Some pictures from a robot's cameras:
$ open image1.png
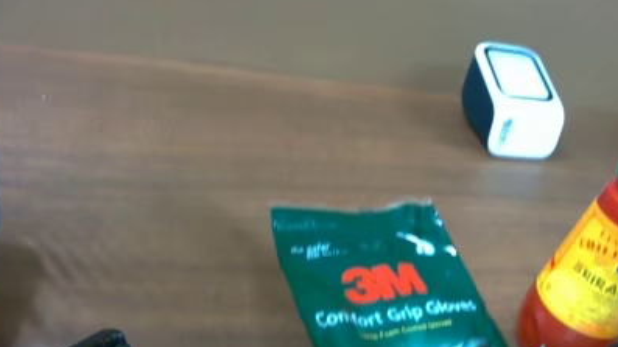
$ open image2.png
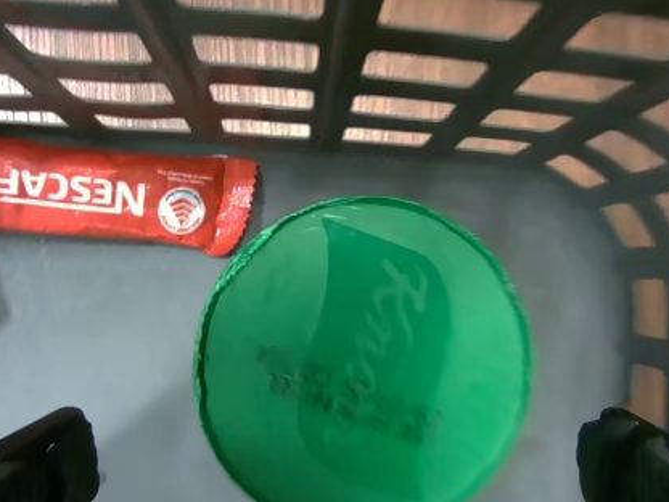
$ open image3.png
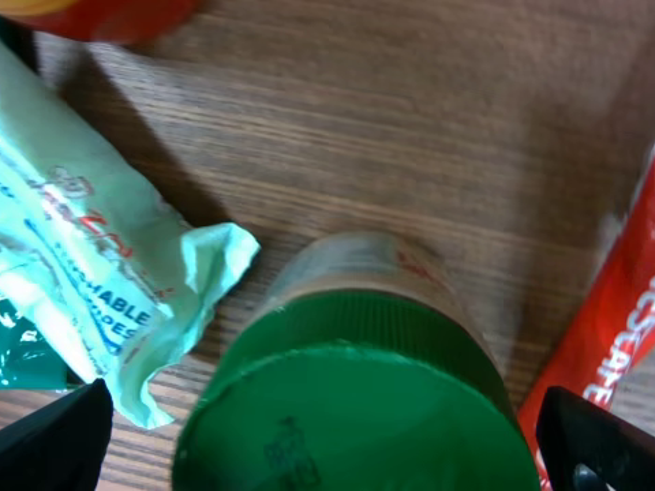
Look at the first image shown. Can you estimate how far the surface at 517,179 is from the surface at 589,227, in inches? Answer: 9.5
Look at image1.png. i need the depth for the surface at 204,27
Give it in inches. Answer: 23.6
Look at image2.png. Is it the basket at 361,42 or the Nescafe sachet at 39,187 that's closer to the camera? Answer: basket
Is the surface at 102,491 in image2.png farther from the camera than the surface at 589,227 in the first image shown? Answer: No
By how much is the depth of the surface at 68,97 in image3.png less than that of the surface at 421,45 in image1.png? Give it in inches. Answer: 18.7
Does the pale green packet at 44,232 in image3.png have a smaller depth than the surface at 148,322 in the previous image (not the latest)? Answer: Yes
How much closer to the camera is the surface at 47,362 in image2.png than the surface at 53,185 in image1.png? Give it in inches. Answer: 9.4
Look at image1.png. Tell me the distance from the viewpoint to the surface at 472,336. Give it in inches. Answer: 12.2
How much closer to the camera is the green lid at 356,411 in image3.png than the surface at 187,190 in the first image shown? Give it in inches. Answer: 14.2
